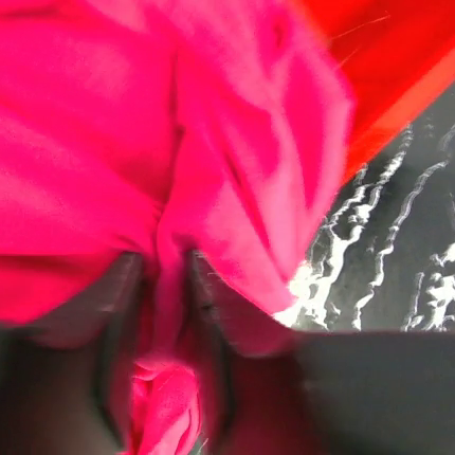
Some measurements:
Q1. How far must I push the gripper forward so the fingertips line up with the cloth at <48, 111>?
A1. 3.8 centimeters

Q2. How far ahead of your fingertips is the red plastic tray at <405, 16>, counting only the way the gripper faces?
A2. 14.3 centimeters

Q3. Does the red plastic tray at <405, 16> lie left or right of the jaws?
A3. right

